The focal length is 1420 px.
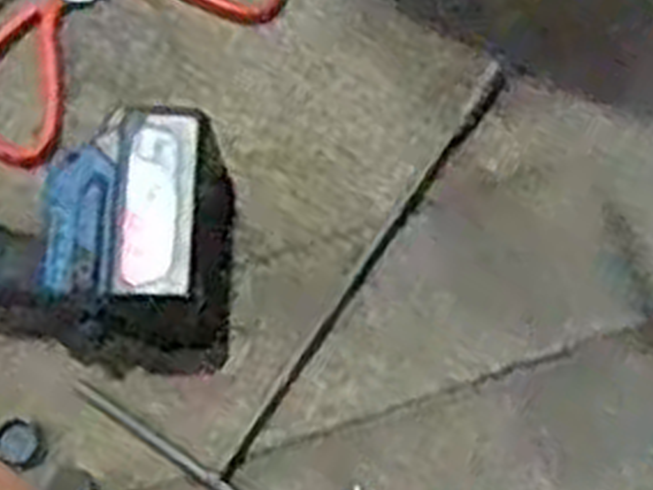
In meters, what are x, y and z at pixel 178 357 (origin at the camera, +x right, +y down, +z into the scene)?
(-0.079, 0.060, 0.767)

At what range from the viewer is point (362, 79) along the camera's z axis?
0.805 m

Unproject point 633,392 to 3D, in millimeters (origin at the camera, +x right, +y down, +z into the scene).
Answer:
(163, 78, 757)

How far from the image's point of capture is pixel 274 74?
0.809m

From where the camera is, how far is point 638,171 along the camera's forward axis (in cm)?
79.0

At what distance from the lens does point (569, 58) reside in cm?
80.7

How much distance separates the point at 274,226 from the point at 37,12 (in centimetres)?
18.5

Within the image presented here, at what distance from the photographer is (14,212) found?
2.562ft

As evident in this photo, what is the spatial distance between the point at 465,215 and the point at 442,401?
104mm

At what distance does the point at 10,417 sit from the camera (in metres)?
0.762

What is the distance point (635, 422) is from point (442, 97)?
0.679 feet

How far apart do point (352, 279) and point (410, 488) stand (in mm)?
116

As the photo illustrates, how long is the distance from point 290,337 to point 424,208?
103mm

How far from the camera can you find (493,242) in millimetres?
783

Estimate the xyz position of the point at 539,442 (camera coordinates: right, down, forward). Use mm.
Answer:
(113, 105, 758)

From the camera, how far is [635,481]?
745mm

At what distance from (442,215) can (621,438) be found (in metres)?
0.153

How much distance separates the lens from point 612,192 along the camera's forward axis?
78.7cm
